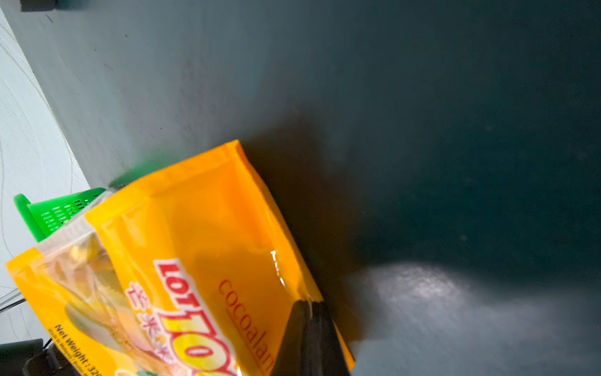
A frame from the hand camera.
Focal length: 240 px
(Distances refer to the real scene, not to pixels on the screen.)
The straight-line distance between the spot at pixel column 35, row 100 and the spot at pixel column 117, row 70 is 19.5 in.
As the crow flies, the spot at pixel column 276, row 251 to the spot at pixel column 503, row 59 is 3.6 in.
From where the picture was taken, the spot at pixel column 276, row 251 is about 4.1 in away.
